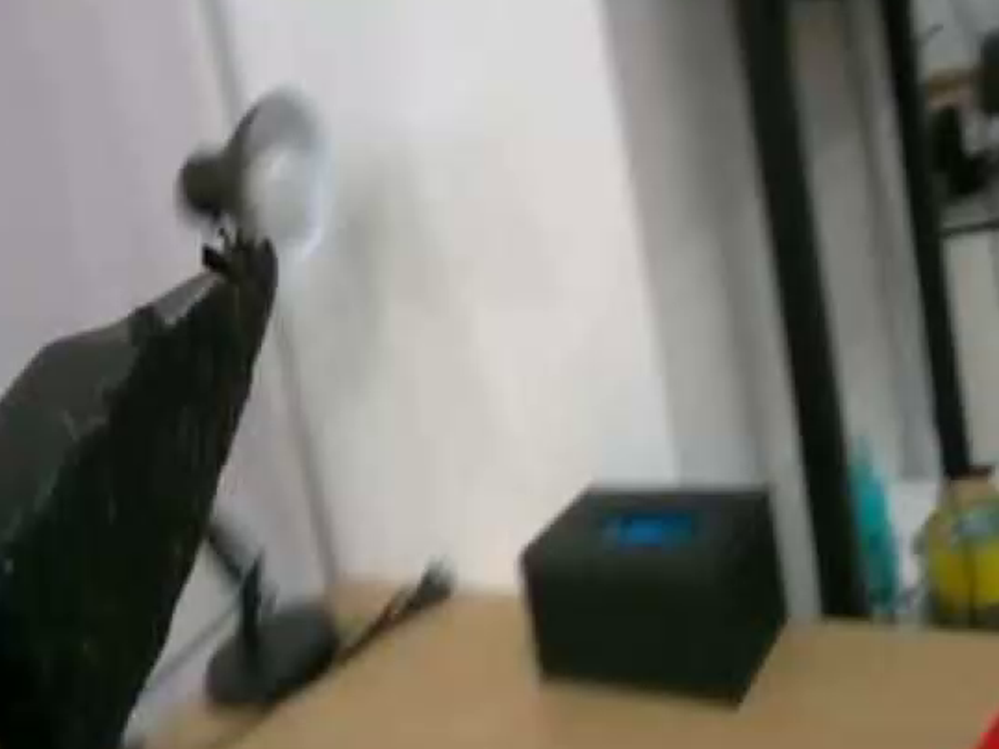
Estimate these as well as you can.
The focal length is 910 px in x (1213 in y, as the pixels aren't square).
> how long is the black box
approximately 9.0 inches
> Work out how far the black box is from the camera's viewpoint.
approximately 29.2 inches
